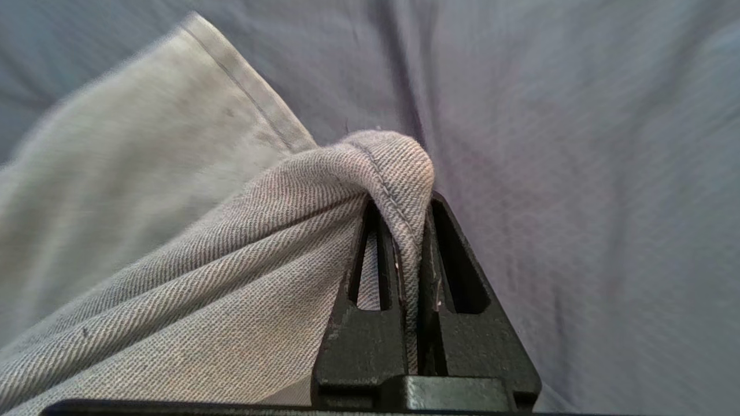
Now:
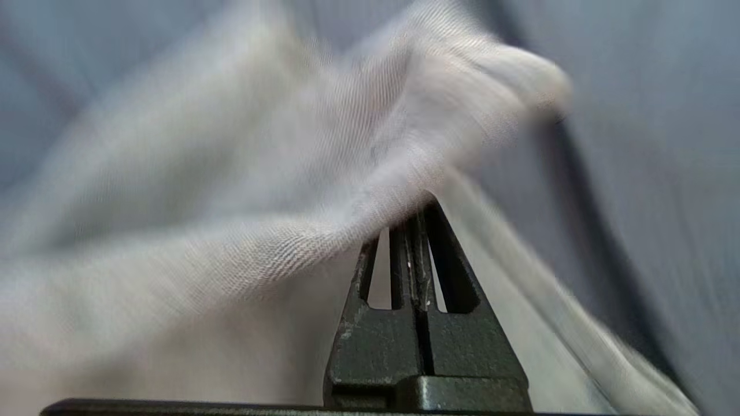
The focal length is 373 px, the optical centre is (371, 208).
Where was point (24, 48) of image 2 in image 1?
out of view
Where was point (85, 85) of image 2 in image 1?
out of view
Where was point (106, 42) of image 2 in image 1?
out of view
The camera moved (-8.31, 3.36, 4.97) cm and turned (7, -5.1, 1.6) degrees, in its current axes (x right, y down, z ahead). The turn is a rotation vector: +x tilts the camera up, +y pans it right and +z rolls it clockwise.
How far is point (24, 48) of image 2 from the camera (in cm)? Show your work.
Same point in image 1: out of view, so can't triangulate
Estimated depth ≈ 26.6 cm
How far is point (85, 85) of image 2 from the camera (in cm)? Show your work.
Same point in image 1: out of view, so can't triangulate
Estimated depth ≈ 25.1 cm
